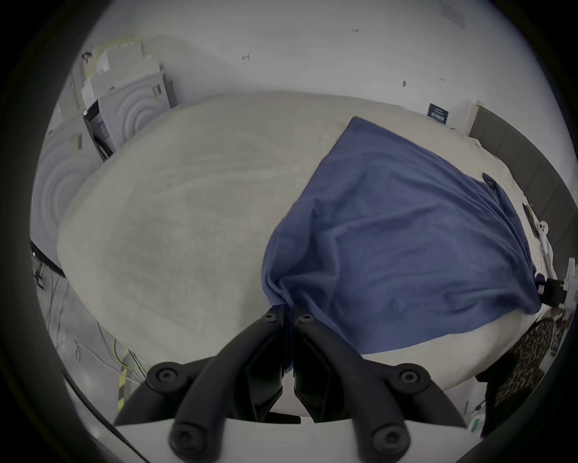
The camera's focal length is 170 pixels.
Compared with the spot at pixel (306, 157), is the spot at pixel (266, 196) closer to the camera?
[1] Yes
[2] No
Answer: [1] Yes
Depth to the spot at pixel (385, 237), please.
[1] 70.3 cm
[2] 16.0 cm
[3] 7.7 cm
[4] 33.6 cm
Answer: [2] 16.0 cm
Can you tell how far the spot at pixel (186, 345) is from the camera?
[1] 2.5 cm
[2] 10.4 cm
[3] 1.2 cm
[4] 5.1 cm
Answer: [2] 10.4 cm
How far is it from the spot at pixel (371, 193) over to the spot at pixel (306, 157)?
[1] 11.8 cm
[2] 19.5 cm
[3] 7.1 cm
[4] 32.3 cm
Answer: [1] 11.8 cm
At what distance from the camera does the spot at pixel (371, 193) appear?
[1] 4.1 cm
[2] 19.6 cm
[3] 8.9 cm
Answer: [2] 19.6 cm
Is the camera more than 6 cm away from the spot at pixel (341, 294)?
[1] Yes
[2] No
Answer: [1] Yes
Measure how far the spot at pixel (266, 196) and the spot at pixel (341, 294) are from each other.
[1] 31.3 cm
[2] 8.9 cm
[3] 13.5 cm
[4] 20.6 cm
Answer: [3] 13.5 cm
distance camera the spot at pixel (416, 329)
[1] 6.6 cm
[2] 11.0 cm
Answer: [2] 11.0 cm
